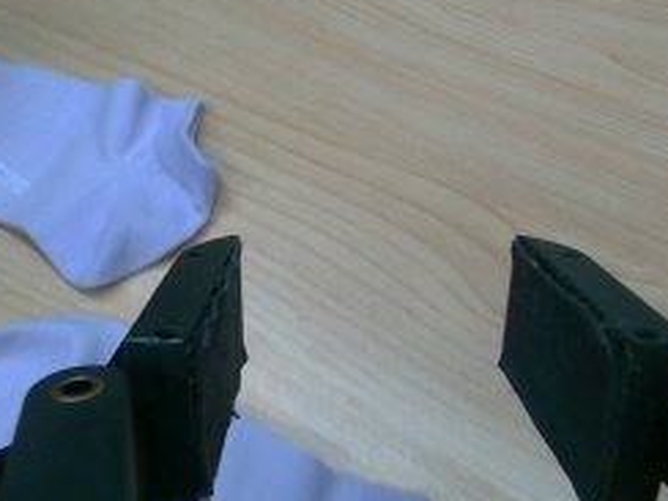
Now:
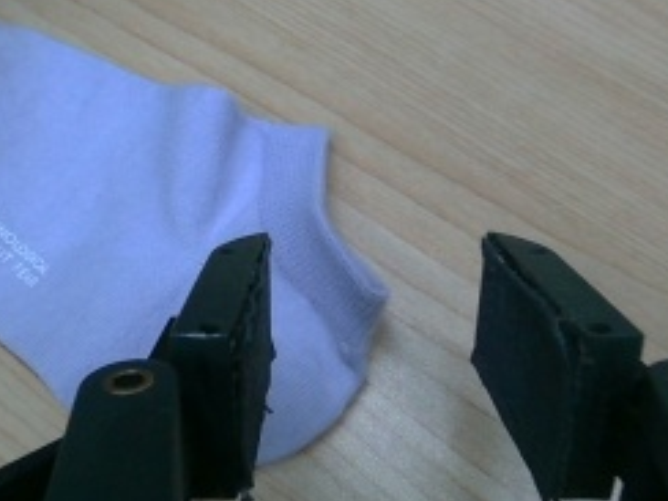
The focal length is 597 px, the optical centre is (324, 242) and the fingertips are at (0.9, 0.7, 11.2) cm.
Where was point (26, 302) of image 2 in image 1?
[16, 202]
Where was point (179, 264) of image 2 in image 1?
[107, 172]
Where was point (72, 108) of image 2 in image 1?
[49, 104]
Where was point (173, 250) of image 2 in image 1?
[105, 166]
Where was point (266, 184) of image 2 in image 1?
[160, 129]
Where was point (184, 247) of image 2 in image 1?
[111, 164]
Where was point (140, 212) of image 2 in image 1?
[87, 150]
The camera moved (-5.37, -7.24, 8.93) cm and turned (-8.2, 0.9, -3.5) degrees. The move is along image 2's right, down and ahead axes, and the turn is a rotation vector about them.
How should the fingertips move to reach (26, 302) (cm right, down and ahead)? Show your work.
Same point in image 1: (16, 202)
Lens distortion: small
With the camera's turn undone = (16, 202) rotated by (8.2, -0.9, 3.5) degrees = (3, 94)
Parallax in y = 94 - 302 = -208 px
Pixels from centre = 94 - 242 = -148 px
Depth = (focal length · move down - pixels from centre · move ahead) / parallax = (597 · (-7.24) - (-148) · 8.93) / (-208) = (-4322.28 - (-1321.64)) / (-208) = -3000.64 / (-208) = 14.4 cm
Right of the camera = (x - centre x) · depth / focal length = (26 - 324) · 14.4 / 597 = -7.2 cm
Down from the camera = (y - centre y) · depth / focal length = (302 - 242) · 14.4 / 597 = 1.4 cm
Offset = (right, down, depth) - fingertips = (-7.2, 1.4, 14.4) - (0.9, 0.7, 11.2) = (-8.1, 0.7, 3.2) cm
Is that point where the fingertips would close? no
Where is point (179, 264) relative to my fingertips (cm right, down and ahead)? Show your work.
Same point in image 1: (107, 172)
Lens distortion: small
With the camera's turn undone = (107, 172) rotated by (8.2, -0.9, 3.5) degrees = (97, 69)
Parallax in y = 69 - 264 = -195 px
Pixels from centre = 69 - 242 = -173 px
Depth = (focal length · move down - pixels from centre · move ahead) / parallax = (597 · (-7.24) - (-173) · 8.93) / (-195) = (-4322.28 - (-1544.89)) / (-195) = -2777.39 / (-195) = 14.2 cm
Right of the camera = (x - centre x) · depth / focal length = (179 - 324) · 14.2 / 597 = -3.4 cm
Down from the camera = (y - centre y) · depth / focal length = (264 - 242) · 14.2 / 597 = 0.5 cm
Offset = (right, down, depth) - fingertips = (-3.4, 0.5, 14.2) - (0.9, 0.7, 11.2) = (-4.3, -0.2, 3.0) cm
Is that point where the fingertips would close? no
